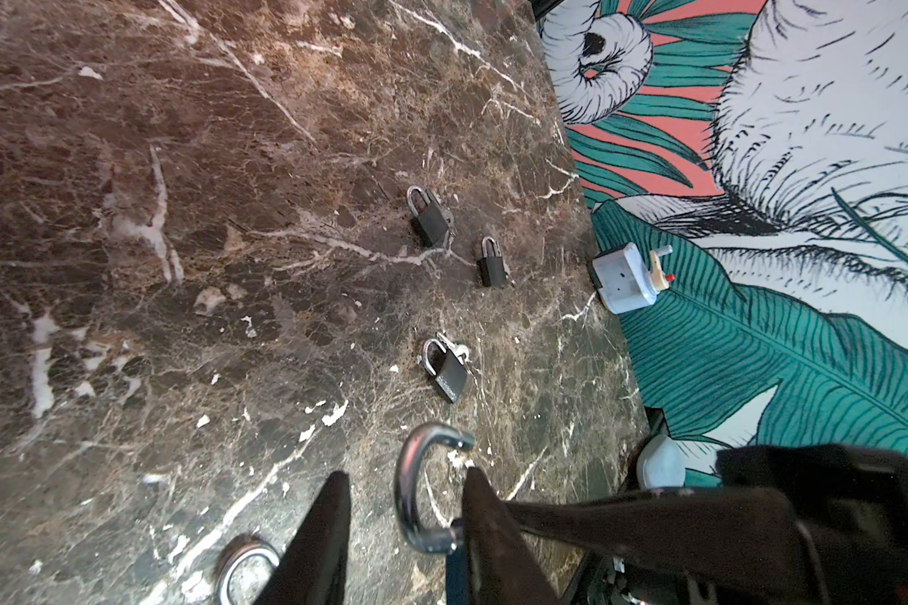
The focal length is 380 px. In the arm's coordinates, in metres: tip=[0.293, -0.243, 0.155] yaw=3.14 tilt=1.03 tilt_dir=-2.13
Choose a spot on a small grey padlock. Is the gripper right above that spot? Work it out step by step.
Small grey padlock: at (447, 372)
Where the gripper would land: (214, 454)
Gap right in the picture ≈ 0.169 m
Gap up in the picture ≈ 0.049 m
Picture right, in the arm's axes = (cos(yaw), sin(yaw)) = (cos(3.14), sin(3.14)) = (-1.000, 0.002)
Picture up, in the arm's axes = (-sin(yaw), cos(yaw)) = (-0.002, -1.000)
Move = gap right × picture right + gap up × picture up = 0.169 × (-1.000, 0.002) + 0.049 × (-0.002, -1.000) = (-0.169, -0.049) m
Target = tip + move = (0.293, -0.243) + (-0.169, -0.049) = (0.124, -0.292) m
Length of the move = √((-0.169)² + (-0.049)²) = 0.176 m
Lined up (within 0.02 m)? 0.176 ≥ 0.02, so no
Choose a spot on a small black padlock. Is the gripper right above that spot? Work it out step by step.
Small black padlock: at (429, 221)
Where the gripper would land: (214, 454)
Gap right in the picture ≈ 0.148 m
Gap up in the picture ≈ 0.169 m
Picture right, in the arm's axes = (cos(yaw), sin(yaw)) = (cos(3.14), sin(3.14)) = (-1.000, 0.002)
Picture up, in the arm's axes = (-sin(yaw), cos(yaw)) = (-0.002, -1.000)
Move = gap right × picture right + gap up × picture up = 0.148 × (-1.000, 0.002) + 0.169 × (-0.002, -1.000) = (-0.148, -0.169) m
Target = tip + move = (0.293, -0.243) + (-0.148, -0.169) = (0.145, -0.412) m
Length of the move = √((-0.148)² + (-0.169)²) = 0.225 m
Lined up (within 0.02 m)? 0.225 ≥ 0.02, so no
